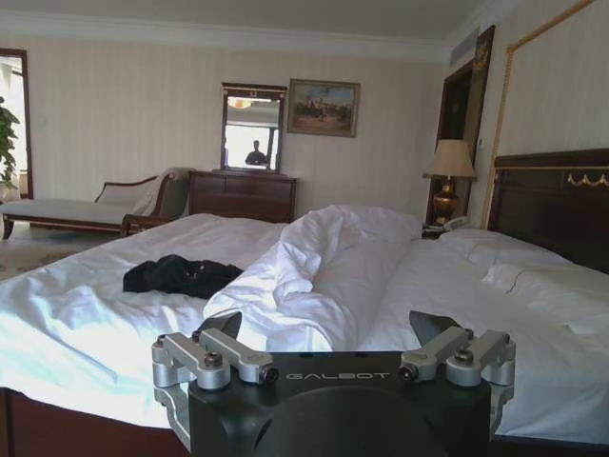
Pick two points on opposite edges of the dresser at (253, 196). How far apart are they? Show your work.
Physical size ~ 111.0 cm
Edges: (190, 191), (294, 200)
Size in the image = sqrt((294 - 190)**2 + (200 - 191)**2) = 104 px
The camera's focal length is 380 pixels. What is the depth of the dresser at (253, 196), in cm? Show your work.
Distance = focal length * physical size / size in the image = 380 * 111.0 / 104 = 405.6 cm
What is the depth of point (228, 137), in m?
4.285
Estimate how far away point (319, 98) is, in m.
4.197
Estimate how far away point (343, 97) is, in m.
4.187
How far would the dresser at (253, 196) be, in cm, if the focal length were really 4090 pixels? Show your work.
Distance = focal length * physical size / size in the image = 4090 * 111.0 / 104 = 4365.3 cm
